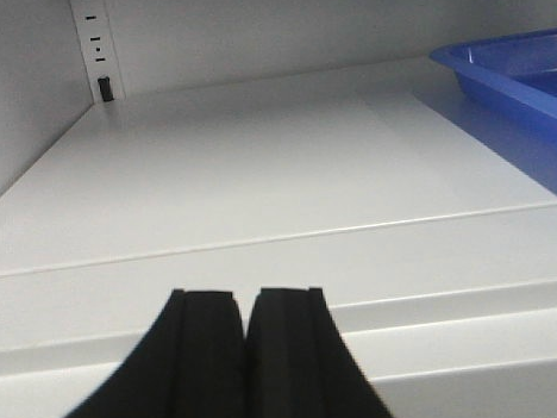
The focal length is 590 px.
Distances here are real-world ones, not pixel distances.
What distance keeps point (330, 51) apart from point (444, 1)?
115 mm

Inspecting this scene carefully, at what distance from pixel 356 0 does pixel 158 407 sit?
1.739ft

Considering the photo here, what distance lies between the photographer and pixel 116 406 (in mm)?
79

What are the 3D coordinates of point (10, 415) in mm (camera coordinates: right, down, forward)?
(-82, 63, 180)

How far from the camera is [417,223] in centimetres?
24.8

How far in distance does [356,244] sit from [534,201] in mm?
79

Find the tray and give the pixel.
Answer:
[530,76]

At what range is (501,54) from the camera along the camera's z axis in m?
0.423

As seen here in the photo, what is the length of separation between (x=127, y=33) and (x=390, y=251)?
0.409 metres

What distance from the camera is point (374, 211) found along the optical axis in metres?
0.263

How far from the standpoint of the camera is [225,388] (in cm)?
8.8

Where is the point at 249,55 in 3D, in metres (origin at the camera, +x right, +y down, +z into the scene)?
(-0.028, -0.149, 0.563)

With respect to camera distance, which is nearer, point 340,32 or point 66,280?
point 66,280

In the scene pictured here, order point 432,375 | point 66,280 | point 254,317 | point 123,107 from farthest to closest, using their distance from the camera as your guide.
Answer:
point 123,107 → point 66,280 → point 432,375 → point 254,317

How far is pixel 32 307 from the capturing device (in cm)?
22.0

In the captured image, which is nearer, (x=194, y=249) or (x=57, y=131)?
(x=194, y=249)

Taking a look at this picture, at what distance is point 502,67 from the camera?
0.425 meters

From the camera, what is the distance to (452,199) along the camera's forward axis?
26.5cm
